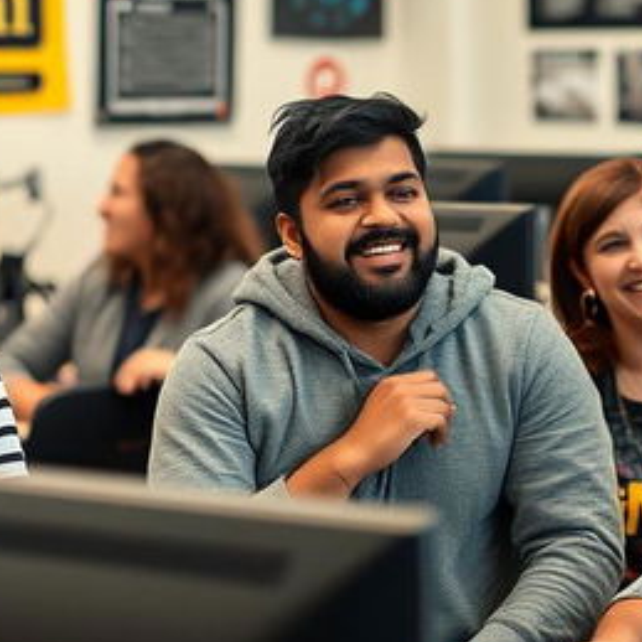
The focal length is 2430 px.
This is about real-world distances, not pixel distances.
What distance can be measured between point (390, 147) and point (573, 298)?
70 cm

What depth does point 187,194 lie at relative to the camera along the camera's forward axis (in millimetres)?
5130

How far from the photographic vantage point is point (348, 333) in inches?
121

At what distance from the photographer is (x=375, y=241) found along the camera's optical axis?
299 centimetres

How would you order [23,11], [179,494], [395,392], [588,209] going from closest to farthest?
[179,494], [395,392], [588,209], [23,11]

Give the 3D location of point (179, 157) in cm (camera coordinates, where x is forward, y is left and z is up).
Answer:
(512, 30, 34)

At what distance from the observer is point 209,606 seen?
4.55ft

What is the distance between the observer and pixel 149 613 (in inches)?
55.1

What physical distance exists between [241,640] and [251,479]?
1597mm

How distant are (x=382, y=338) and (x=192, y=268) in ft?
6.98

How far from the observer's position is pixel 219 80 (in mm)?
6515

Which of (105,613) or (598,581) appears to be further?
(598,581)

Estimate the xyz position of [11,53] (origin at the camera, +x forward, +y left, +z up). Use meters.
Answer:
(6.12, 0.78, 0.67)

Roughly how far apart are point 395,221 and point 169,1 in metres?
3.51

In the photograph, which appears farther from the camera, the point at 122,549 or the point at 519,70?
the point at 519,70

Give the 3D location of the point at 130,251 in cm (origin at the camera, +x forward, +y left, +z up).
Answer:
(525, 41, 15)

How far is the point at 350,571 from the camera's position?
4.44 feet

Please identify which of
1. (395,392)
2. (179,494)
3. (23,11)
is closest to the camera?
(179,494)

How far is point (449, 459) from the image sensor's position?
2.99 meters

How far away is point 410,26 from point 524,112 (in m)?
0.45

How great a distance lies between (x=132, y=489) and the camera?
1.40 m

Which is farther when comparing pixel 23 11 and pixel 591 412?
pixel 23 11

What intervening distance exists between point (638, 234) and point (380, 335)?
0.69 m
